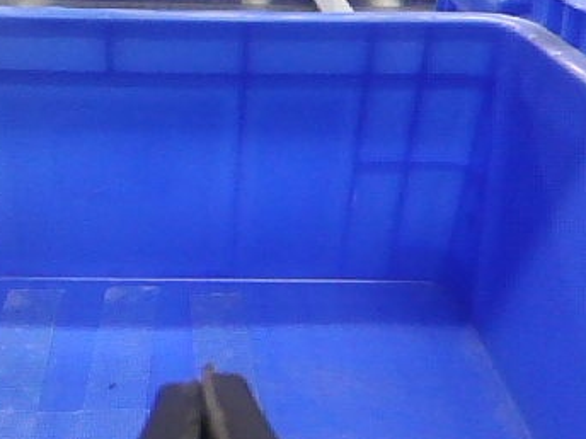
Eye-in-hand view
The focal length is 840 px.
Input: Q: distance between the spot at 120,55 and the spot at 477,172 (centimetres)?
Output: 20.0 cm
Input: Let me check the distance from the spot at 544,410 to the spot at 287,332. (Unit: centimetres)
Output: 13.2 cm
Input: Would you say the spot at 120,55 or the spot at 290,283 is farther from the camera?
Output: the spot at 290,283
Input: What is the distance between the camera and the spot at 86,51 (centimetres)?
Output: 41.3 cm
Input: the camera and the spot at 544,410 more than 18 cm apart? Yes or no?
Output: yes
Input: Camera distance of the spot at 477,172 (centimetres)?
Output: 46.6 cm
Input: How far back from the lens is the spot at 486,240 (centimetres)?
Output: 46.0 cm
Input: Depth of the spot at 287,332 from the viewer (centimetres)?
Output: 45.6 cm
